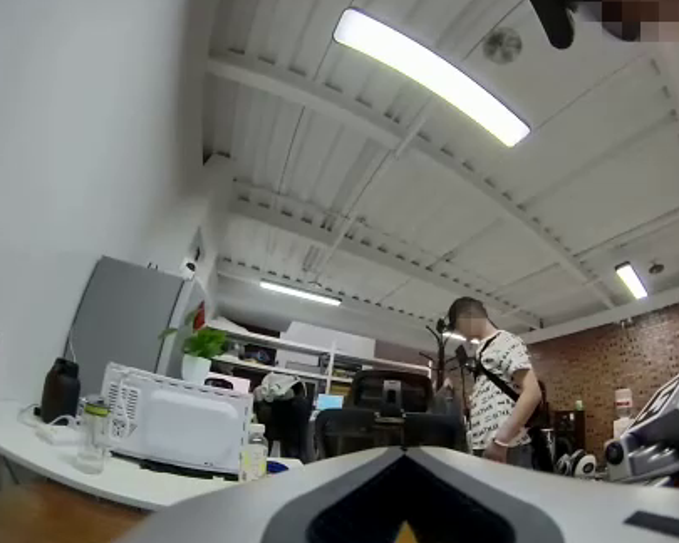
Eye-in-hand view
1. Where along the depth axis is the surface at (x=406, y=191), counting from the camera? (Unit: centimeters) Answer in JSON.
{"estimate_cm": 224.4}
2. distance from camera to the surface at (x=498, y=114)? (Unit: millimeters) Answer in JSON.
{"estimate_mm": 1117}
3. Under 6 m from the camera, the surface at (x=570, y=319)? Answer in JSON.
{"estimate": true}
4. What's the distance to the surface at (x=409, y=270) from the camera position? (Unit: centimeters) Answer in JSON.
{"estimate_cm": 312.1}
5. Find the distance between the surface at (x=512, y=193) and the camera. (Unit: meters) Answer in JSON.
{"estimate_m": 1.904}
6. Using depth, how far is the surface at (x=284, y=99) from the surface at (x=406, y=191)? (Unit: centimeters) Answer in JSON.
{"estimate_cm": 123.6}
